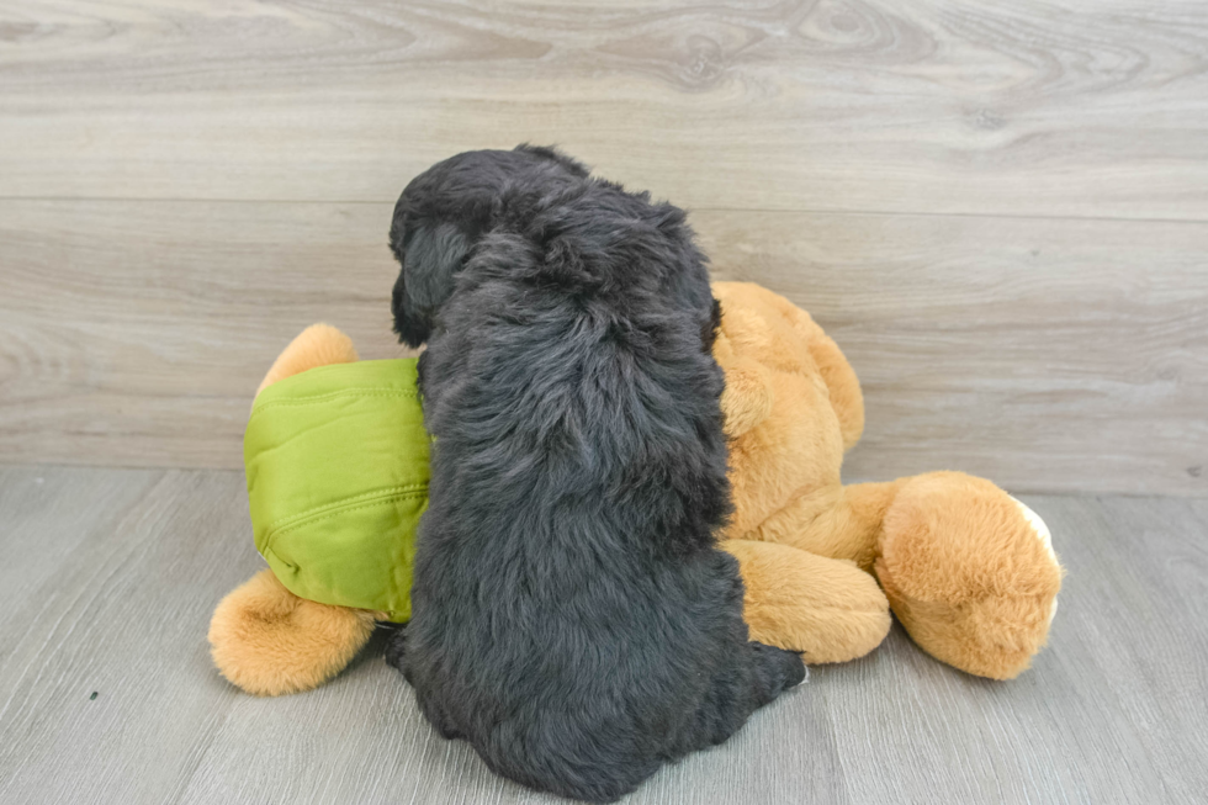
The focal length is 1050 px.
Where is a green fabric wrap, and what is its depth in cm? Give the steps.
Pixel: (339, 482)
Endpoints: (337, 364), (344, 605)
Span in the image = sqrt((344 - 337)^2 + (605 - 364)^2) = 241 px
Real span ≈ 11.6 cm
Depth = focal length * real span / span in the image = 1050 * 11.6 / 241 = 50.5 cm
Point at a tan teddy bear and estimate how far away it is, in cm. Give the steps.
Pixel: (771, 529)
Endpoints: (259, 523), (1042, 523)
Span in the image = 1042 - 259 = 783 px
Real span ≈ 39.5 cm
Depth = focal length * real span / span in the image = 1050 * 39.5 / 783 = 53.0 cm
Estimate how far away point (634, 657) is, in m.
0.449
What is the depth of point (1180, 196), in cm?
62.5
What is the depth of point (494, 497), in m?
0.443
